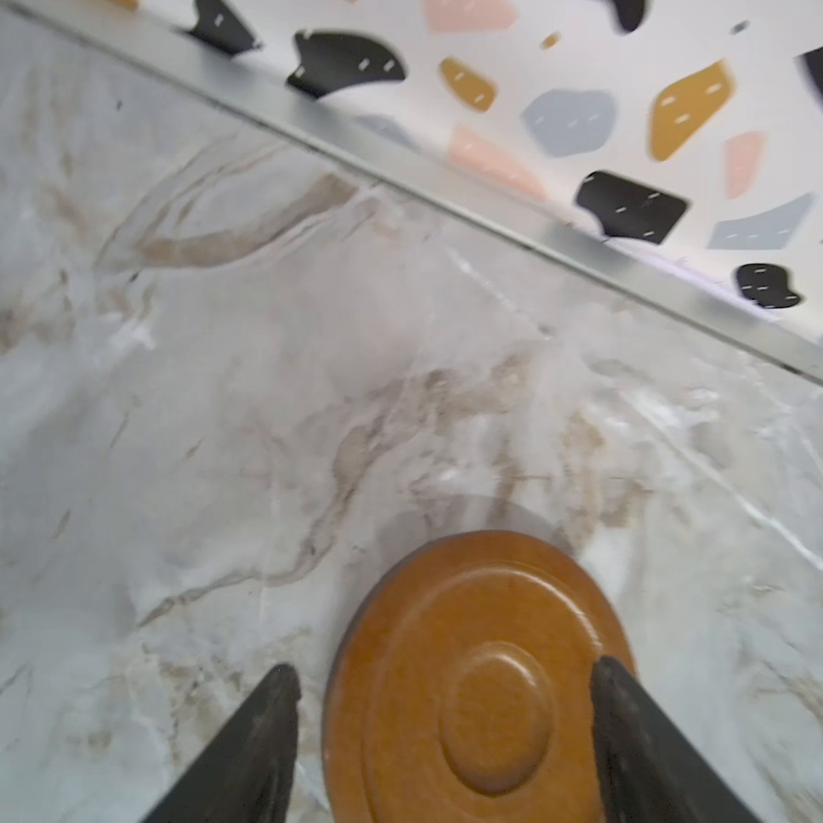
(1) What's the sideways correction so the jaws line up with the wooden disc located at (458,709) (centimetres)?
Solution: right by 0.5
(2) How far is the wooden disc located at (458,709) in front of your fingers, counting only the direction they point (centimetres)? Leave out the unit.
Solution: 3.2
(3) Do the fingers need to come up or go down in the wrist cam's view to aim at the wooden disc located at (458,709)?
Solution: down
